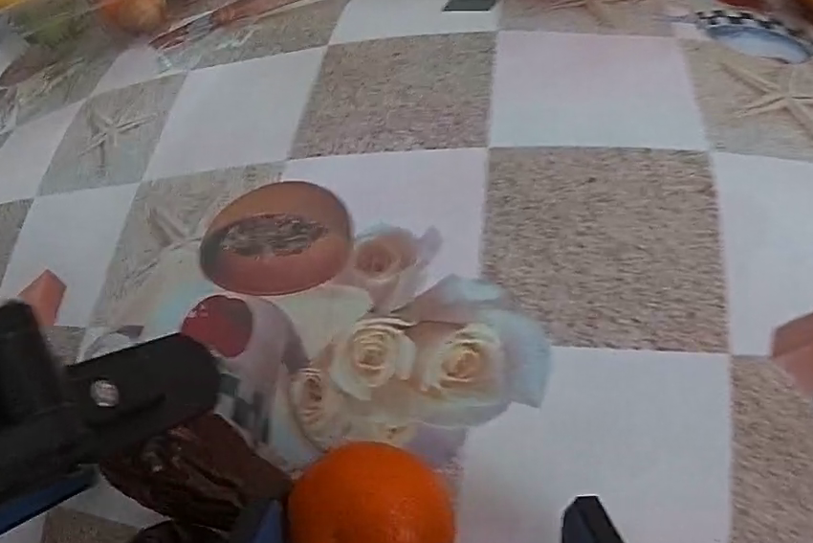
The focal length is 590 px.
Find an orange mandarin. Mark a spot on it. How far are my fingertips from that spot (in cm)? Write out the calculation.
Where the fingertips would meet: at (423, 519), depth ≈ 12.9 cm
Orange mandarin: at (371, 524), depth ≈ 10.6 cm
Forward = object depth − fingertip depth = 10.6 − 12.9 = -2.3 cm
Right of the fingertips ≈ -1.0 cm
Down from the fingertips ≈ -0.6 cm
Distance = √(forward² + right² + down²) = √((-2.3)² + (-1.0)² + (-0.6)²) = 2.6 cm
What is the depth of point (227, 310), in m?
0.164
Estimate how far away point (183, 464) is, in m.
0.122
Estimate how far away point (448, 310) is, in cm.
14.9
